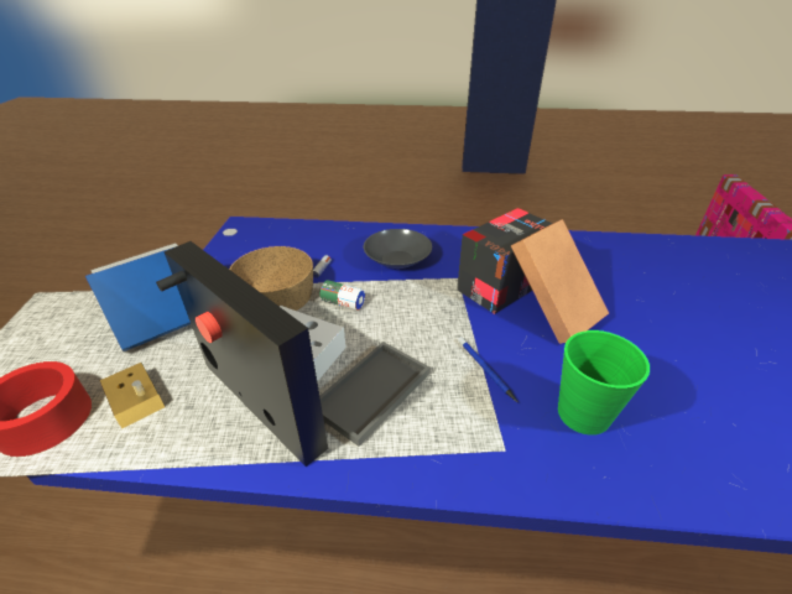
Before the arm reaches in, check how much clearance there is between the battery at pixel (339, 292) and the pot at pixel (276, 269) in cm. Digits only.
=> 2
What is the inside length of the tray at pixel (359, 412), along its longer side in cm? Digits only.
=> 13
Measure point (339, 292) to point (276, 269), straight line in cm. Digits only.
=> 15
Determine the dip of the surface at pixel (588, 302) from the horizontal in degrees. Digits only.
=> 46
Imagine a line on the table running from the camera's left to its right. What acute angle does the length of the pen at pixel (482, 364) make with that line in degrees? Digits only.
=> 63
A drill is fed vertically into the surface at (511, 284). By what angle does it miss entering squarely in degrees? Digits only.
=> 90
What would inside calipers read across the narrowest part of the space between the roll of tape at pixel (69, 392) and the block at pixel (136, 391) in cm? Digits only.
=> 2
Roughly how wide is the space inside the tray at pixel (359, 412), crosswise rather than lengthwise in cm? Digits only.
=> 7
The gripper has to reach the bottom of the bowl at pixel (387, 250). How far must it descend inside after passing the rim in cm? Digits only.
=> 3
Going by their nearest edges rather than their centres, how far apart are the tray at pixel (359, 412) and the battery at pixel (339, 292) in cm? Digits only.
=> 8
